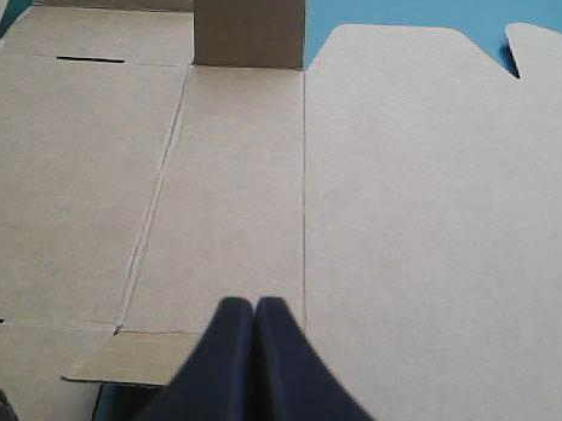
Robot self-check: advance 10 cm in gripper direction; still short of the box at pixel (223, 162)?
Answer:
Yep
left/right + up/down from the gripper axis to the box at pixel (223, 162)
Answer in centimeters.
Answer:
Left: 1.8 cm, down: 6.5 cm
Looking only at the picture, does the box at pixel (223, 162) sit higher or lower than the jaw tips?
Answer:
Higher
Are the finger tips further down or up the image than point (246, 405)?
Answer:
Up
